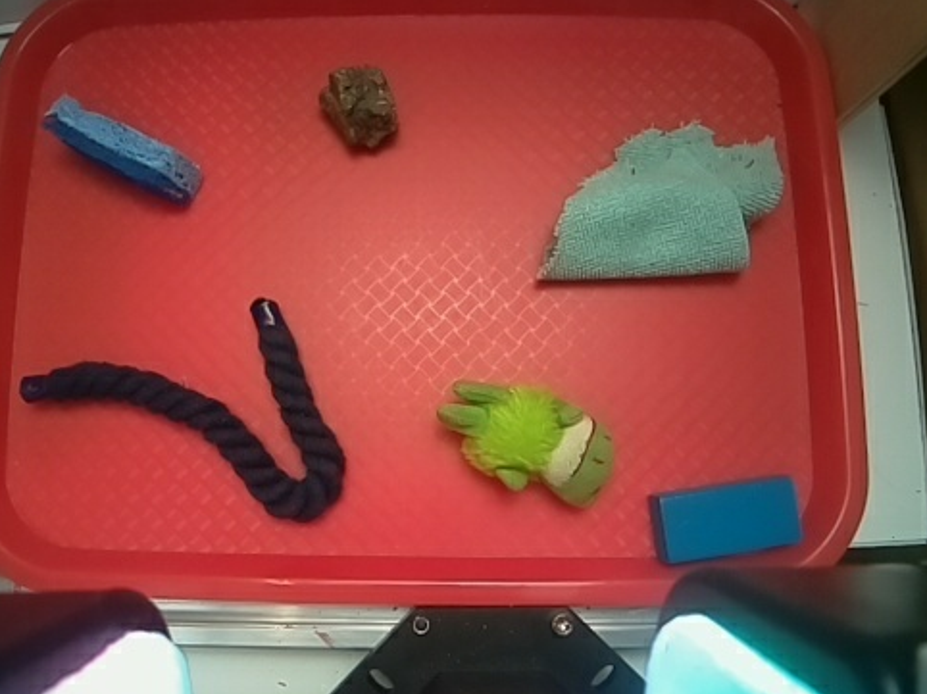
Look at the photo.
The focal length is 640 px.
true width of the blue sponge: 0.024 metres.
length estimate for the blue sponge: 0.080 metres.
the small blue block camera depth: 0.287 metres.
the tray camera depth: 0.293 metres.
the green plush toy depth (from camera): 0.290 metres.
